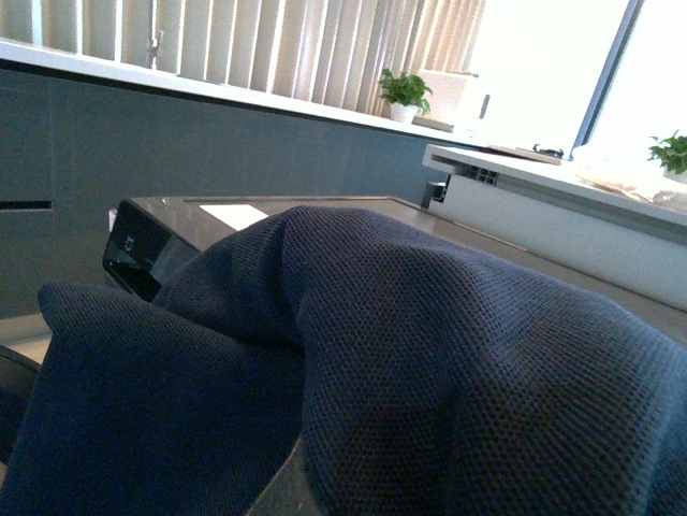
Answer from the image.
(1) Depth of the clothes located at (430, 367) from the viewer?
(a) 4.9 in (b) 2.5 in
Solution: b
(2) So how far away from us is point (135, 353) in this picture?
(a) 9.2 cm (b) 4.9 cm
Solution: a
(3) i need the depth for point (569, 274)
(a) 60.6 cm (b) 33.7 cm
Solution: a
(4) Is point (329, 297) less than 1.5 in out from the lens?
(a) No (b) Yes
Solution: a
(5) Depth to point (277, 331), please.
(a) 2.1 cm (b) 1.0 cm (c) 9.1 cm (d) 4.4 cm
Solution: c
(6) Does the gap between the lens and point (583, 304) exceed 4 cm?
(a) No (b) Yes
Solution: b
